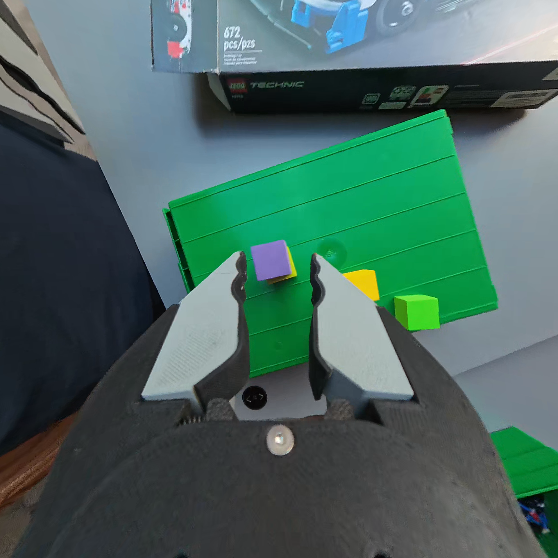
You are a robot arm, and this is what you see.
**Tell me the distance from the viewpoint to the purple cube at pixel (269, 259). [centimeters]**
16.9 centimeters or so.

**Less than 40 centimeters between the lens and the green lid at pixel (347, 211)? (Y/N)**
Y

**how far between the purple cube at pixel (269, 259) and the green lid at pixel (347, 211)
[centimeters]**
My estimate is 9.5 centimeters.

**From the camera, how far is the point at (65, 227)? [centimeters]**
About 23.8 centimeters.

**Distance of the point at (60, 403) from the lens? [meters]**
The depth is 0.236 meters.

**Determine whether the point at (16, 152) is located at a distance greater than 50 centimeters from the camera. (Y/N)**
N

